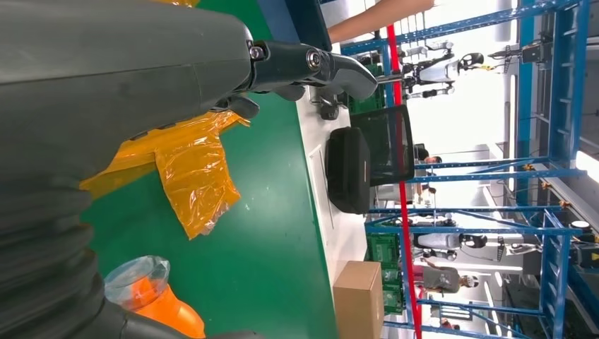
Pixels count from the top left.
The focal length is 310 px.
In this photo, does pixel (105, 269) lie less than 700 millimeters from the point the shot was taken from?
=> Yep.
